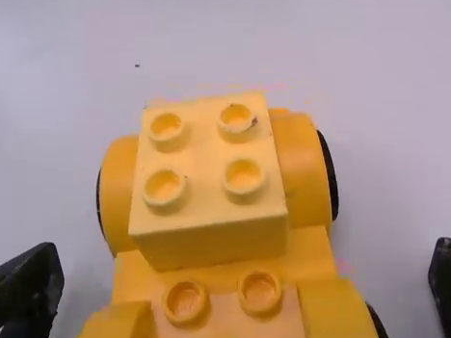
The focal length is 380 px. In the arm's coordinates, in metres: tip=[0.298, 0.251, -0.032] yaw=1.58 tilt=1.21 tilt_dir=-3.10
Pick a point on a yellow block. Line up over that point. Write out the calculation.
Yellow block: pixel (208, 177)
Where the gripper would land: (246, 262)
Gap right in the image ≈ -0.006 m
Gap up in the image ≈ 0.006 m
Image right, in the arm's axes = (cos(yaw), sin(yaw)) = (cos(1.58), sin(1.58)) = (-0.009, 1.000)
Image up, in the arm's axes = (-sin(yaw), cos(yaw)) = (-1.000, -0.009)
Move = gap right × image right + gap up × image up = -0.006 × (-0.009, 1.000) + 0.006 × (-1.000, -0.009) = (-0.006, -0.006) m
New position = tip + move = (0.298, 0.251) + (-0.006, -0.006) = (0.292, 0.245) m
Length of the move = √((-0.006)² + (-0.006)²) = 0.008 m
Lined up before moving (within 0.02 m)? 0.008 < 0.02, so yes
